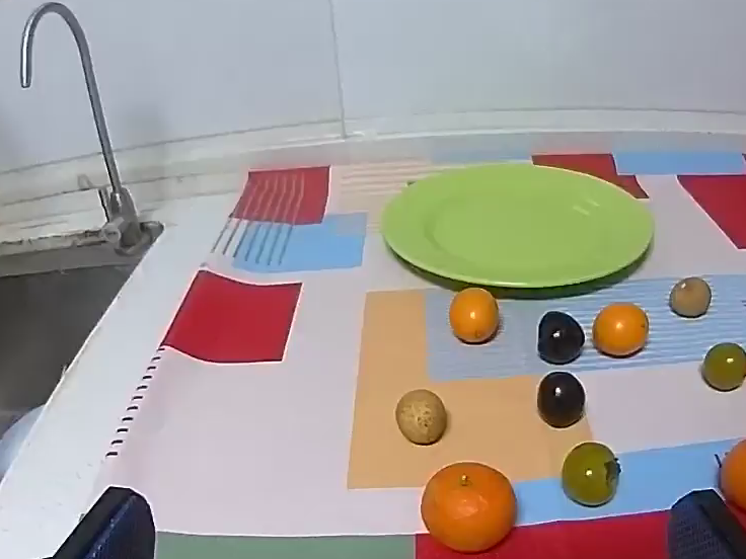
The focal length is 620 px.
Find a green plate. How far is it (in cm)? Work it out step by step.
Pixel: (494, 226)
Edge pixels: (381, 226), (652, 226)
Apparent size = 652 - 381 = 271 px
Physical size ≈ 21.7 cm
Depth = focal length × physical size / apparent size = 620 × 21.7 / 271 = 49.6 cm
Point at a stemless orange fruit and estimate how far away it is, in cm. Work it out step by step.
Pixel: (470, 504)
Edge pixels: (421, 507), (515, 507)
Apparent size = 515 - 421 = 94 px
Physical size ≈ 4.0 cm
Depth = focal length × physical size / apparent size = 620 × 4.0 / 94 = 26.4 cm
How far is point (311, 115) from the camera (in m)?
0.608
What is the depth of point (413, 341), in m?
0.393
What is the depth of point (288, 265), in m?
0.487
